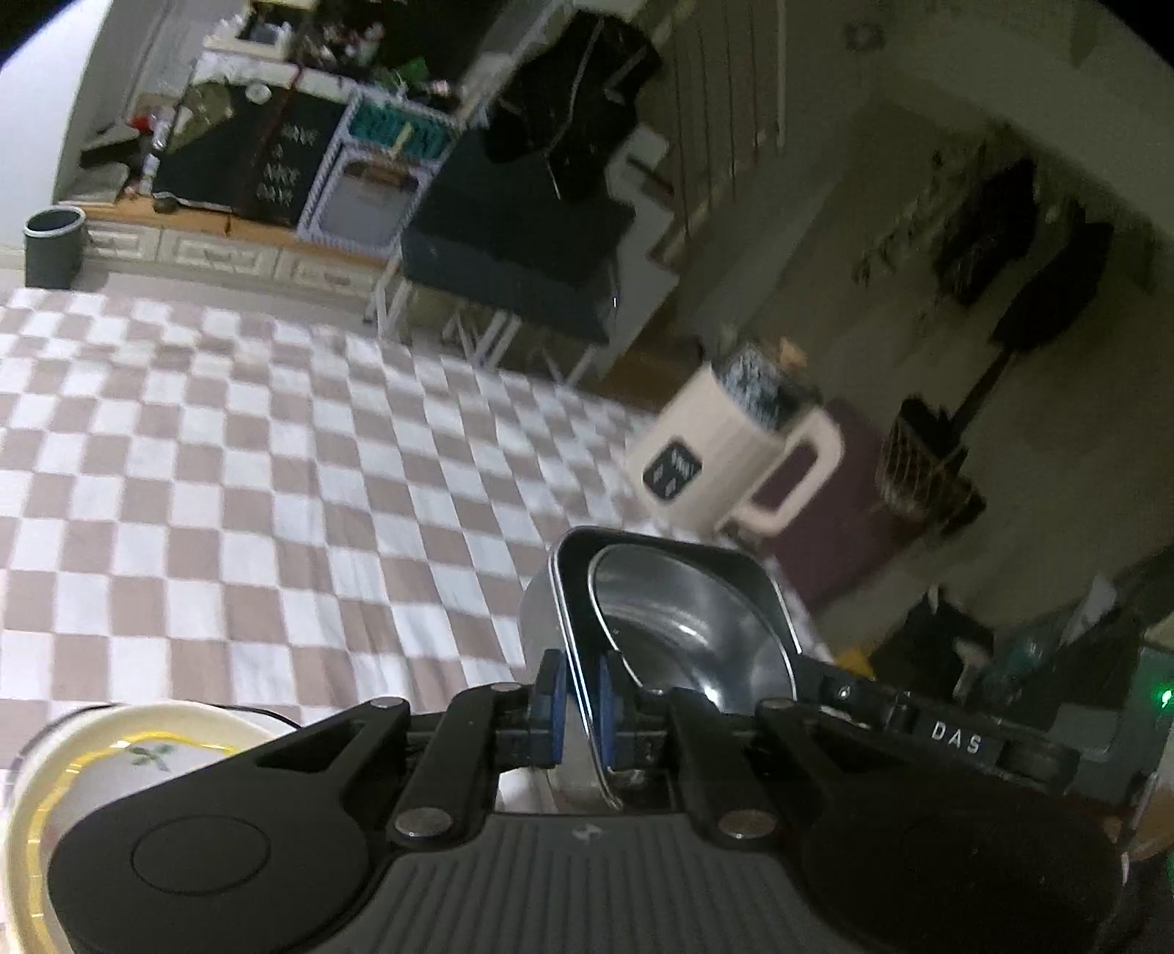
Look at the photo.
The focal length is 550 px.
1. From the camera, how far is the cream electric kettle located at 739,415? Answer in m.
Roughly 0.535 m.
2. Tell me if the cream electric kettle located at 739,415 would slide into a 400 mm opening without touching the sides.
Yes.
